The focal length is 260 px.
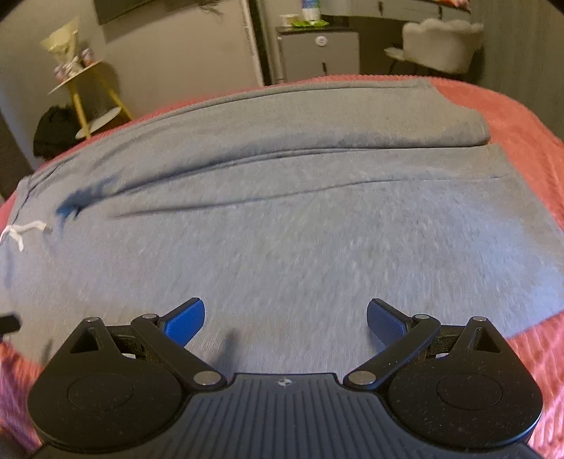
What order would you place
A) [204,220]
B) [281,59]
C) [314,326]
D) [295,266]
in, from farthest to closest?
[281,59] → [204,220] → [295,266] → [314,326]

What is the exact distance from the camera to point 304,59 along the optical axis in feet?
3.67

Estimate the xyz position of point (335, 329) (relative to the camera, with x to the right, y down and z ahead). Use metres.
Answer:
(0.034, 0.062, 0.175)

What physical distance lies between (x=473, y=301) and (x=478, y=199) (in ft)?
0.46

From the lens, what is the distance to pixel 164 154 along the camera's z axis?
0.29 m

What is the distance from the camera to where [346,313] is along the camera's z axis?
0.18 m

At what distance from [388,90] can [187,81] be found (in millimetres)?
1557

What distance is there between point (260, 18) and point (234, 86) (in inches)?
22.43

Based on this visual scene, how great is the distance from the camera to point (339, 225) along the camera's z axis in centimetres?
23.2

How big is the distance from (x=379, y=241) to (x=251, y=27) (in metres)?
1.46

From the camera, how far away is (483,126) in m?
0.34

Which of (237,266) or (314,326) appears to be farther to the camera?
(237,266)

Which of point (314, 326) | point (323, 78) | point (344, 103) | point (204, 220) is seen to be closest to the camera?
point (314, 326)

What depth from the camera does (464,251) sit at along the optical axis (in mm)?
204

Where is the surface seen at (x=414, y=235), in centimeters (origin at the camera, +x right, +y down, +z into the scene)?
(11.7, -0.5, 22.1)

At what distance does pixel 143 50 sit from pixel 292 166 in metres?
1.78

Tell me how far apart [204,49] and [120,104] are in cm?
65.9

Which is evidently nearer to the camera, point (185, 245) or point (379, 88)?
point (185, 245)

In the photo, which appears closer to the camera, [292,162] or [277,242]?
[277,242]

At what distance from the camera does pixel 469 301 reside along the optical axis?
170 mm

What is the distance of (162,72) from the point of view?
4.521 ft

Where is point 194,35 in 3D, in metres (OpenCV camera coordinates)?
(-0.588, -1.308, 1.236)

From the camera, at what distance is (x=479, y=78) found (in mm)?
999
